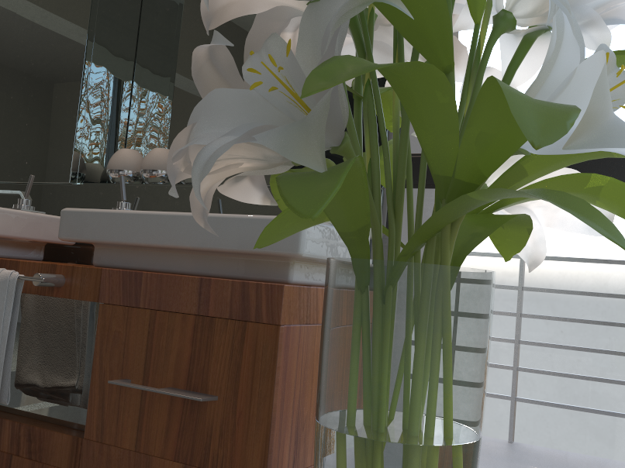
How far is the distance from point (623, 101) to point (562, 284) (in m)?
3.50

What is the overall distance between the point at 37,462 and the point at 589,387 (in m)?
2.99

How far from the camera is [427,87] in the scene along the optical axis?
1.46 feet

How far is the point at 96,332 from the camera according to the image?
165 cm

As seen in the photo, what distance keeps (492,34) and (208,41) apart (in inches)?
80.3

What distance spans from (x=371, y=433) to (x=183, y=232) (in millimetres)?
1188

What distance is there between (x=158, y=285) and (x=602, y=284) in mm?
2960

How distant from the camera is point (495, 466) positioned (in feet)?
21.1

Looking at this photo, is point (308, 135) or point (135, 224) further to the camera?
point (135, 224)

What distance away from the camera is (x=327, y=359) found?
54 centimetres

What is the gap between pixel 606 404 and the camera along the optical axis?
11.7 feet

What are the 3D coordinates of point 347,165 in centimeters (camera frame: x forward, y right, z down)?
(42, 2, -4)

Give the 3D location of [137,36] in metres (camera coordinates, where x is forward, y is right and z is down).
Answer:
(2.64, -0.67, -0.75)

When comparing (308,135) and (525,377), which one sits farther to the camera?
(525,377)

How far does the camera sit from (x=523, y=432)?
3.71 m

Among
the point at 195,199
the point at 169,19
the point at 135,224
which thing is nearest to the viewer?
the point at 195,199

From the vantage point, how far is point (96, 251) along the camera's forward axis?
183 centimetres

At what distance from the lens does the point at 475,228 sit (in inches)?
23.3

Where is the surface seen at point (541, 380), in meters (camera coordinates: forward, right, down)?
(3.77, 1.27, 0.81)

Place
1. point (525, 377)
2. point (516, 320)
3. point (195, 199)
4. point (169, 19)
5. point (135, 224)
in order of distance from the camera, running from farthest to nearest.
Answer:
point (516, 320)
point (525, 377)
point (169, 19)
point (135, 224)
point (195, 199)

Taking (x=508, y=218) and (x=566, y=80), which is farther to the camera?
(x=508, y=218)

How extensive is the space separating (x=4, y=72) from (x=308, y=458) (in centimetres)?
197

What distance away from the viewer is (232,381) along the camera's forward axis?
145 cm
